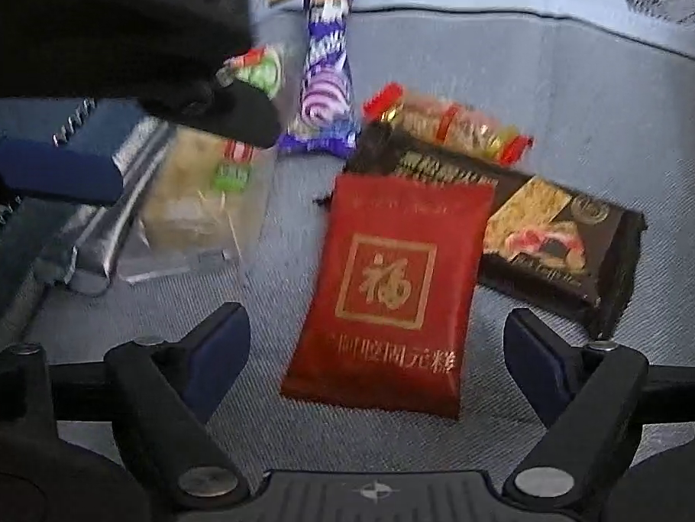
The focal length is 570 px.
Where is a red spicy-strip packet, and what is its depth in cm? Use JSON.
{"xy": [384, 330], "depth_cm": 16.4}
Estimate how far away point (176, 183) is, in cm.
20.7
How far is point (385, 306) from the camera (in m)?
0.167
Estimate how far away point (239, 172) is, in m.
0.207
